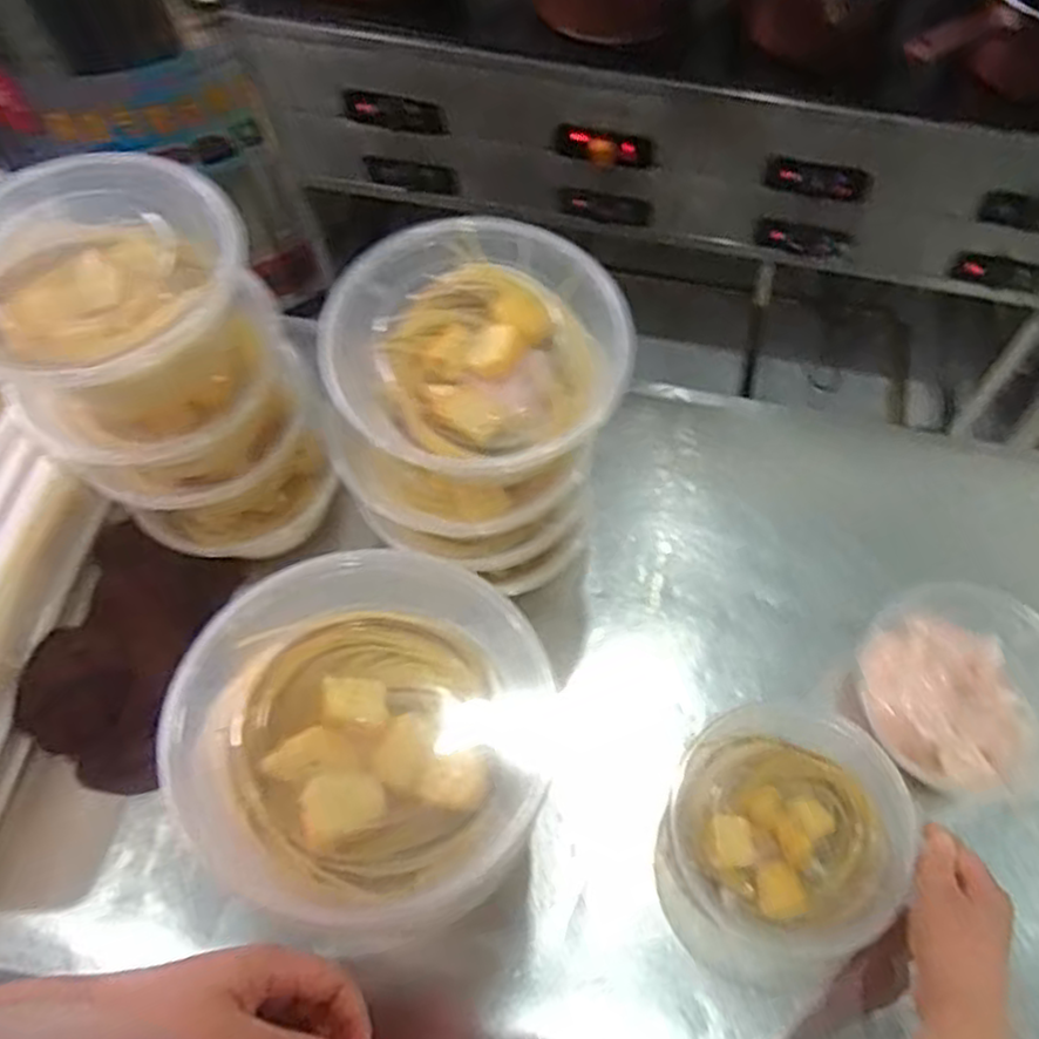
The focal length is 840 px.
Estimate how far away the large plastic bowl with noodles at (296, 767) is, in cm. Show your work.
Edges: (360, 548), (360, 955)
Actual size ≈ 19.6 cm
Size in pixels = 955 - 548 = 407 px
Distance from the camera = focal length · actual size / size in pixels = 840 · 19.6 / 407 = 40.5 cm
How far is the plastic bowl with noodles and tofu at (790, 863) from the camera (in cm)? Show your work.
Edges: (784, 703), (784, 989)
Actual size ≈ 21.4 cm
Size in pixels = 989 - 703 = 286 px
Distance from the camera = focal length · actual size / size in pixels = 840 · 21.4 / 286 = 62.9 cm
